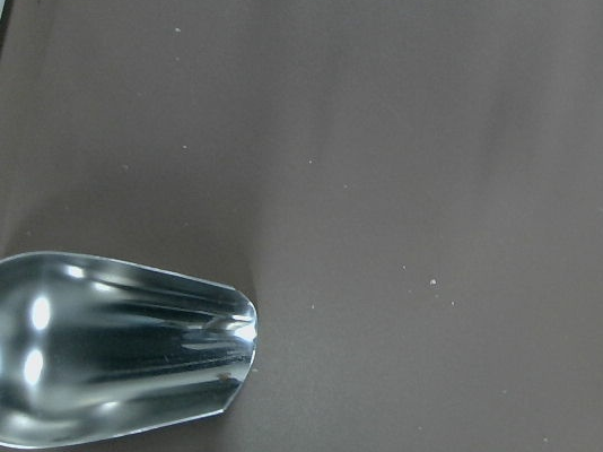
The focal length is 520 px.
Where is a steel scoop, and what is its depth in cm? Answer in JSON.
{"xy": [116, 347], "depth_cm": 27.3}
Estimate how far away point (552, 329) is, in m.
0.314
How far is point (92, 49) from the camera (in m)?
0.284
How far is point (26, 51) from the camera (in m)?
0.281
